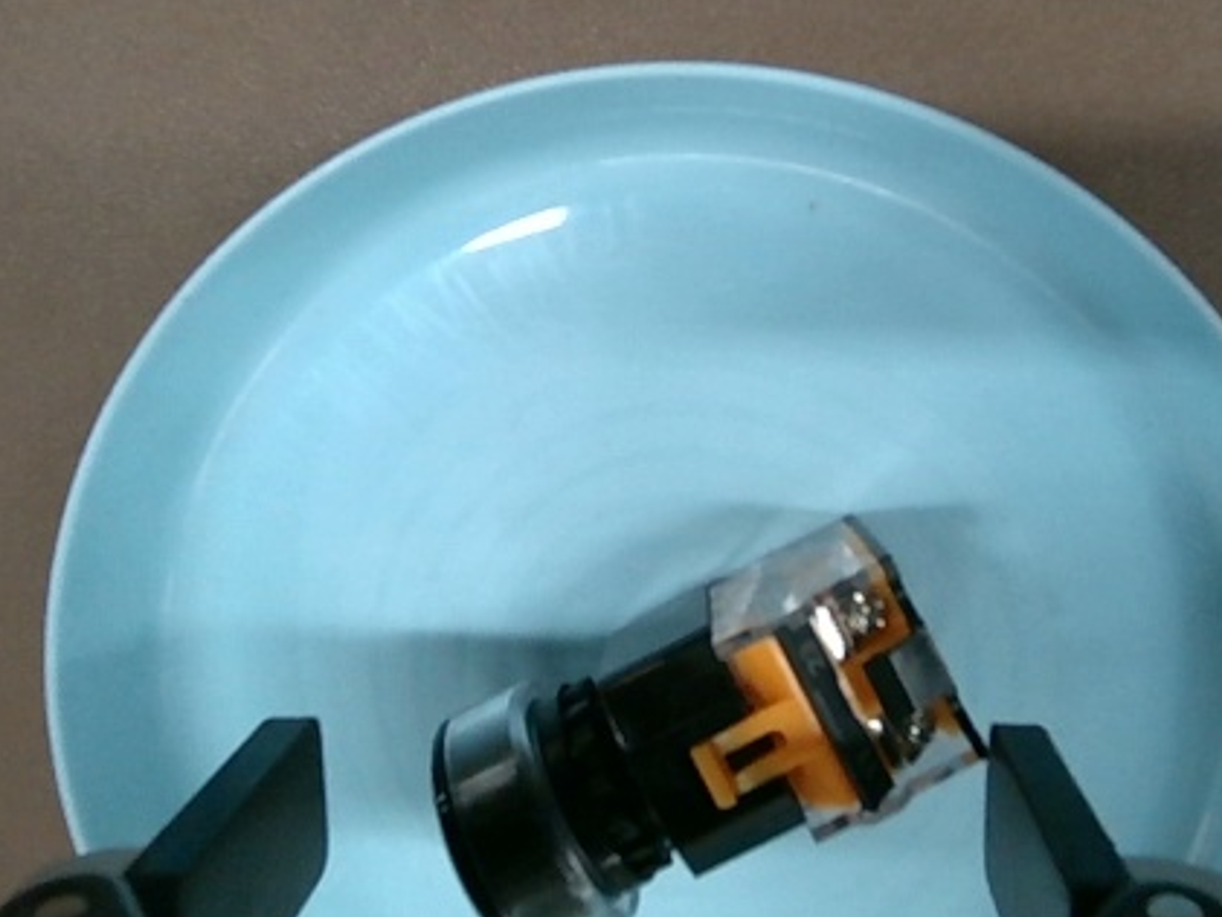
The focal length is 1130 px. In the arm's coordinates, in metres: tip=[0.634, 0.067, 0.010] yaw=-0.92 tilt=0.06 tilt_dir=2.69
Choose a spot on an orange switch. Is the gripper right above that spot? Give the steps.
Orange switch: at (709, 732)
Where the gripper would land: (655, 785)
Offset right in the picture ≈ 0.009 m
Offset up in the picture ≈ 0.016 m
Picture right, in the arm's axes = (cos(yaw), sin(yaw)) = (cos(-0.92), sin(-0.92)) = (0.606, -0.796)
Picture up, in the arm's axes = (-sin(yaw), cos(yaw)) = (0.796, 0.606)
Move = offset right × picture right + offset up × picture up = 0.009 × (0.606, -0.796) + 0.016 × (0.796, 0.606) = (0.018, 0.003) m
Goal = tip + move = (0.634, 0.067) + (0.018, 0.003) = (0.652, 0.070) m
Length of the move = √(0.018² + 0.003²) = 0.018 m
Lined up (within 0.02 m)? 0.018 < 0.02, so yes
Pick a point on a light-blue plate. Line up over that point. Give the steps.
Light-blue plate: at (370, 410)
Where the gripper would land: (655, 785)
Offset right in the picture ≈ -0.042 m
Offset up in the picture ≈ 0.055 m
Picture right, in the arm's axes = (cos(yaw), sin(yaw)) = (cos(-0.92), sin(-0.92)) = (0.606, -0.796)
Picture up, in the arm's axes = (-sin(yaw), cos(yaw)) = (0.796, 0.606)
Move = offset right × picture right + offset up × picture up = -0.042 × (0.606, -0.796) + 0.055 × (0.796, 0.606) = (0.018, 0.067) m
Goal = tip + move = (0.634, 0.067) + (0.018, 0.067) = (0.652, 0.134) m
Length of the move = √(0.018² + 0.067²) = 0.069 m
Lined up before the move (within 0.02 m)? 0.069 ≥ 0.02, so no
